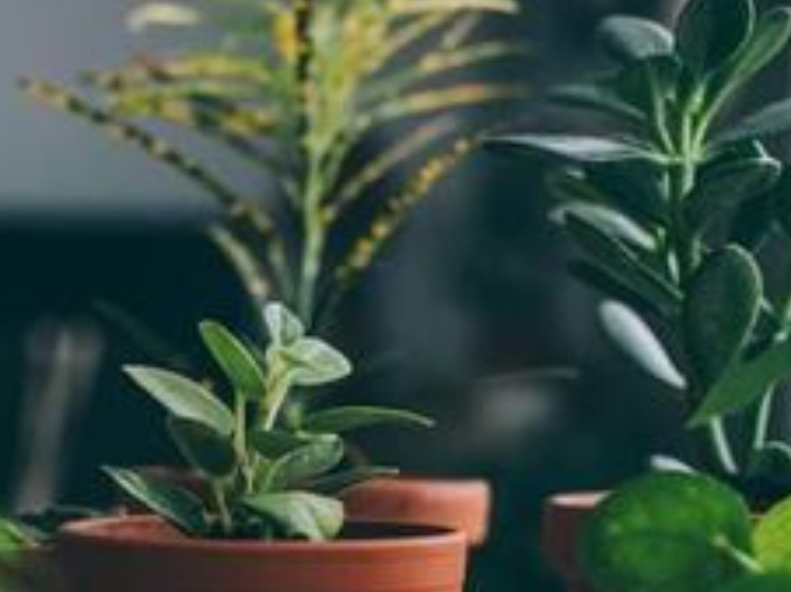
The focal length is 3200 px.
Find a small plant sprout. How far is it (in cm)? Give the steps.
Pixel: (719, 225)
Opposite edges: (649, 22), (789, 492)
Apparent size = √((789 − 649)² + (492 − 22)²) = 490 px
Actual size ≈ 14.0 cm
Distance from the camera = focal length × actual size ÷ apparent size = 3200 × 14.0 ÷ 490 = 91.4 cm
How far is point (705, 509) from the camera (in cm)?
77.1
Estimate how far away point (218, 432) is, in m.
0.87
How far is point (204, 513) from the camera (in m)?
0.89
